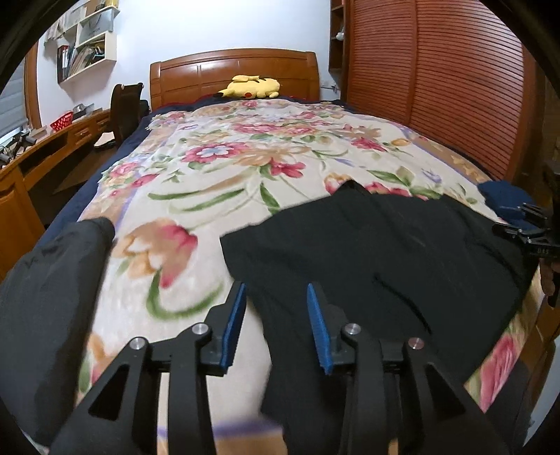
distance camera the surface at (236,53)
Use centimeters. About 127.7 cm
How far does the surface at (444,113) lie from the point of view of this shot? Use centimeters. About 69.0 cm
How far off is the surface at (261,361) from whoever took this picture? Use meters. About 0.171 m
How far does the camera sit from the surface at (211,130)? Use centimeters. About 82.2 cm
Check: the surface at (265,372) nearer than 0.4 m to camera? Yep
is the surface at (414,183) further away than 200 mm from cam Yep
